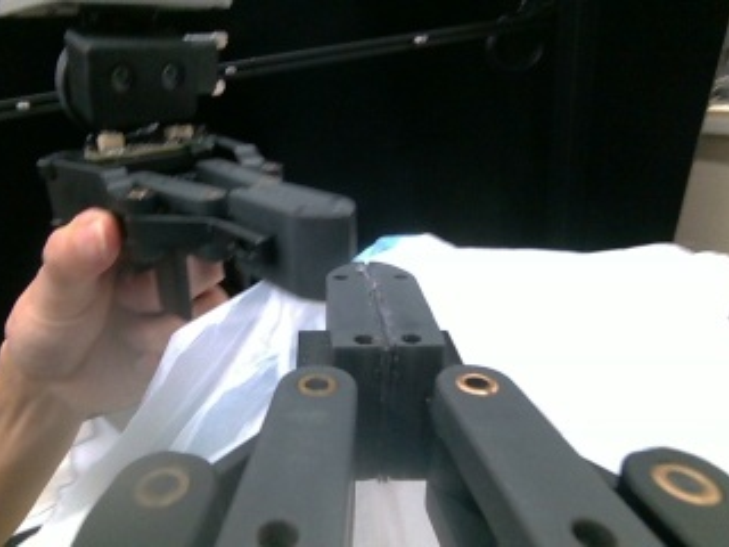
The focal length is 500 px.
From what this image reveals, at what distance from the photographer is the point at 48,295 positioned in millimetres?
157

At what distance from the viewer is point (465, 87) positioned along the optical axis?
1.621 m

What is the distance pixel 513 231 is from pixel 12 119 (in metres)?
1.579

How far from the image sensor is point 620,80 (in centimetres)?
142.3

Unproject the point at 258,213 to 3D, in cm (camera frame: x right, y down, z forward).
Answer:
(-2.9, -1.7, 13.4)

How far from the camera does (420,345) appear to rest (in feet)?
0.270

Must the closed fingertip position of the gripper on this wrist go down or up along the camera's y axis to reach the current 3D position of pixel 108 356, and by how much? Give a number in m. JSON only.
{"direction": "down", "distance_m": 0.029}

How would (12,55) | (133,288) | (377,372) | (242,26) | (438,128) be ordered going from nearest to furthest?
(377,372) → (133,288) → (12,55) → (242,26) → (438,128)

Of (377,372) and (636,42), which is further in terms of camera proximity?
(636,42)

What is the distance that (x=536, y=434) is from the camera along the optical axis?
0.208ft

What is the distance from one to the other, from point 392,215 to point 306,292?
1.535 metres

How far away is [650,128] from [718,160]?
0.419 meters

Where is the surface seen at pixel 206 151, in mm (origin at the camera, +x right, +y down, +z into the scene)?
(-60, -46, 184)

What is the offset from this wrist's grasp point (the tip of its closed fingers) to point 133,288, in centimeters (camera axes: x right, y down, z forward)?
(-8.6, -0.1, 6.5)

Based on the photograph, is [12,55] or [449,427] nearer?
[449,427]

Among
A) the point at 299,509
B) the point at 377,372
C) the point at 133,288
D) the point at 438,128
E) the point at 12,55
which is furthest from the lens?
the point at 438,128

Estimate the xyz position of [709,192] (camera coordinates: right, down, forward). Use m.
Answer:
(1.112, -0.262, 1.693)

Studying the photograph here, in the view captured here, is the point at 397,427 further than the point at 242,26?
No

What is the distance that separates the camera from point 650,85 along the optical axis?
1365mm

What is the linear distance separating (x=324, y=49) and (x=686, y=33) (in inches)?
35.41

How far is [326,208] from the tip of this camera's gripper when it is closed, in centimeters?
3.0

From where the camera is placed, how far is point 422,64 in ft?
5.019

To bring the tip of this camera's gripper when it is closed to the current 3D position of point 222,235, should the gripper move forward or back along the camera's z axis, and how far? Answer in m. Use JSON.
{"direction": "forward", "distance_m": 0.026}

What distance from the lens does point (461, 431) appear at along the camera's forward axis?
65 millimetres

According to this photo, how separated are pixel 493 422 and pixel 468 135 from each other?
1717 millimetres

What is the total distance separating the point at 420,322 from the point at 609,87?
1.617m

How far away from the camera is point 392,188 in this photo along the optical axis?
1.619 metres
